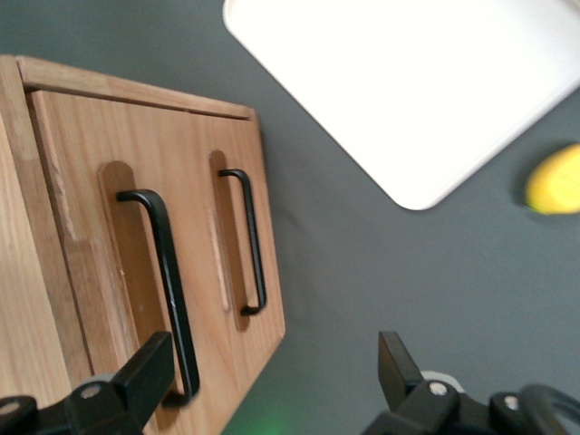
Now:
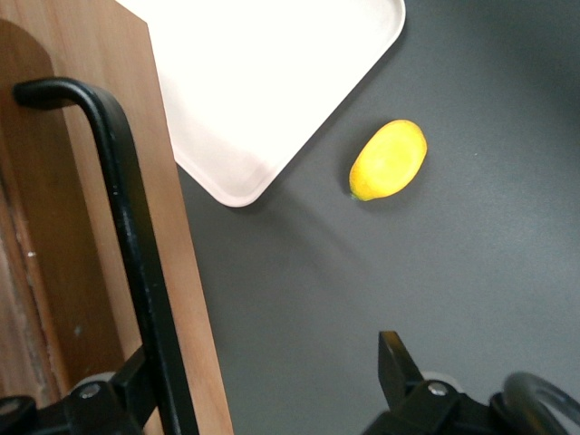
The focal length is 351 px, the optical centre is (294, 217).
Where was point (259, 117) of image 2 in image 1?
[443, 134]
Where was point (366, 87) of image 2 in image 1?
[552, 111]
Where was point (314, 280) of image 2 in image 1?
[476, 278]
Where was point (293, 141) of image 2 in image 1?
[472, 157]
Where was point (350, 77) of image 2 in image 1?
[537, 102]
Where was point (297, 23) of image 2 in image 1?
[490, 52]
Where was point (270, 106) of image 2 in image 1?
[455, 125]
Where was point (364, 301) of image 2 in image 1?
[522, 301]
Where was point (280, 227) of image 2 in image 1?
[450, 231]
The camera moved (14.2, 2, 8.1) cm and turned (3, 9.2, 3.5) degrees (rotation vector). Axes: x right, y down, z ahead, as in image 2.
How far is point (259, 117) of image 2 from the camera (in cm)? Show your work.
Same point in image 1: (443, 134)
Lens distortion: small
Without the rotation = (443, 134) rotated by (-3, -9.2, -3.5) degrees = (375, 150)
Disparity in x = 375 − 259 = 116 px
Pixels from centre = 375 − 294 = 81 px
Depth = (focal length × move right − pixels from centre × move ahead) ÷ disparity = (351 × 14.2 − 81 × 8.1) ÷ 116 = (4984.2 − 656.1) ÷ 116 = 4328.1 ÷ 116 = 37.3 cm
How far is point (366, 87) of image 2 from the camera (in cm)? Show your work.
Same point in image 1: (552, 111)
Lens distortion: small
Without the rotation = (552, 111) rotated by (-3, -9.2, -3.5) degrees = (465, 127)
Disparity in x = 465 − 366 = 99 px
Pixels from centre = 465 − 294 = 171 px
Depth = (focal length × move right − pixels from centre × move ahead) ÷ disparity = (351 × 14.2 − 171 × 8.1) ÷ 99 = (4984.2 − 1385.1) ÷ 99 = 3599.1 ÷ 99 = 36.4 cm
